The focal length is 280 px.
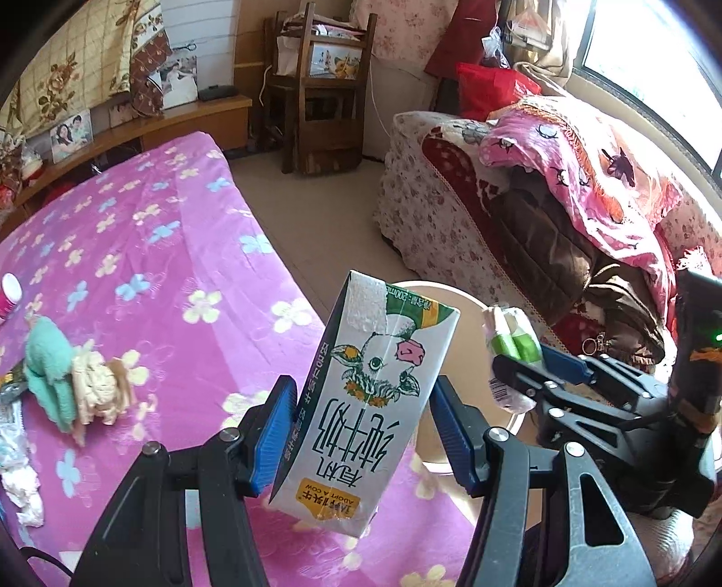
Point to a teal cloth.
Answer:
(45, 379)

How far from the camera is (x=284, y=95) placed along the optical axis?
95.8 cm

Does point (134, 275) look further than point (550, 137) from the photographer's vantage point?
No

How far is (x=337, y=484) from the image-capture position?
91 mm

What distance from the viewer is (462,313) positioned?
40.6cm

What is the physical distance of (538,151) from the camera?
0.377 metres

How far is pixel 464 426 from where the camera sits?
8.0 cm

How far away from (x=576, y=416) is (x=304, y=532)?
0.541 feet

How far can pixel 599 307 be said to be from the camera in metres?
0.401

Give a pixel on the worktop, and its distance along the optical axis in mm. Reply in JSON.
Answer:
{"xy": [190, 253], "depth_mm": 251}

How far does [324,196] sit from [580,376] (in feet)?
3.909

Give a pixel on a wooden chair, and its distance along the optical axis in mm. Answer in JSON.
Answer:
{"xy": [325, 90], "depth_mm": 991}

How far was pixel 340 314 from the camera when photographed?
10.4 cm

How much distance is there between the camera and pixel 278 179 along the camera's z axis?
47.19 inches

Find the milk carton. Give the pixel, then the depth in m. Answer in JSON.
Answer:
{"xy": [370, 398], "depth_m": 0.096}

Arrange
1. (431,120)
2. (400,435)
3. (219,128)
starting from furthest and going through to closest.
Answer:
(219,128) > (431,120) > (400,435)

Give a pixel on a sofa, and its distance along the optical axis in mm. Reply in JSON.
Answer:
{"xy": [451, 217], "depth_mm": 647}

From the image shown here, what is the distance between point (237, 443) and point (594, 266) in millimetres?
644

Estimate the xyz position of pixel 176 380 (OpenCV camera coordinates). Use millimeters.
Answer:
(-140, 53, 173)

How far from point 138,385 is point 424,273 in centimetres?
81.7

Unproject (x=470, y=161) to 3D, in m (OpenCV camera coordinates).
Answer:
(0.253, -0.339, 0.532)
